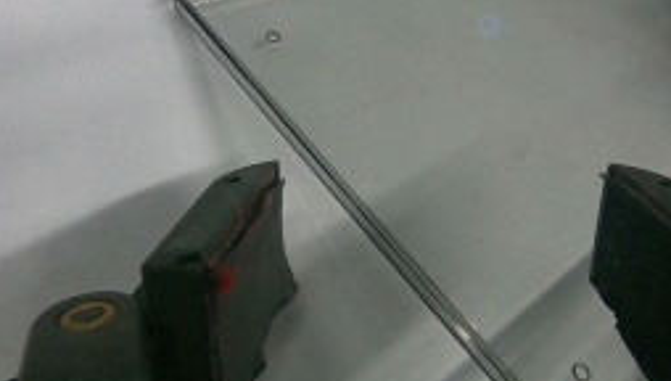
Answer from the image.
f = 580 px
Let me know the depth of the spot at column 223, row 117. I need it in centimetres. around 12.2cm
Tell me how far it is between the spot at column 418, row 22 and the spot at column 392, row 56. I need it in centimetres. around 1.6cm
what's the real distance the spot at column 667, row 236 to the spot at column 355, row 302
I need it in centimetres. around 6.4cm
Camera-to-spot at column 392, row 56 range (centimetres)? around 14.4cm
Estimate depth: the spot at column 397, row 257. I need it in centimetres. around 12.3cm
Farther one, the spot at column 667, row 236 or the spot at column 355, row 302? the spot at column 355, row 302
